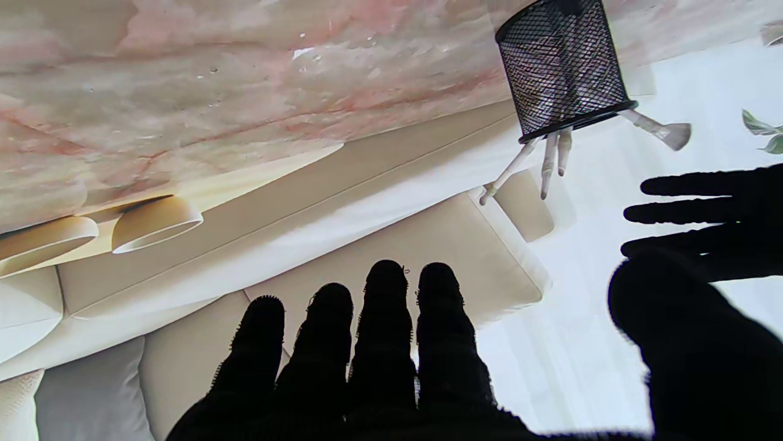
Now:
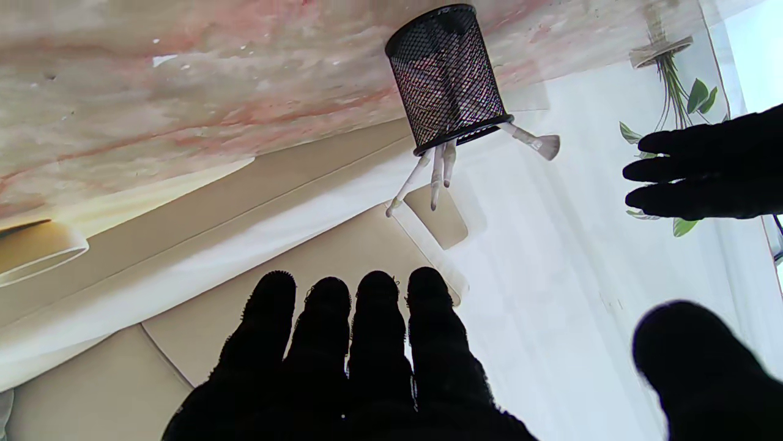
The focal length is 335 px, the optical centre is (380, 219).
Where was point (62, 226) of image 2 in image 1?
[182, 201]
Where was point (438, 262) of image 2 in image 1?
[520, 255]
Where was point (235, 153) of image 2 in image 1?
[329, 139]
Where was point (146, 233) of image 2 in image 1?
[250, 210]
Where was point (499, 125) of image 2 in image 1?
[620, 112]
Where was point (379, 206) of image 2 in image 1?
[462, 194]
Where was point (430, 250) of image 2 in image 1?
[513, 242]
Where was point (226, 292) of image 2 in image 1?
[315, 268]
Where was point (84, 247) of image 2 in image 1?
[200, 220]
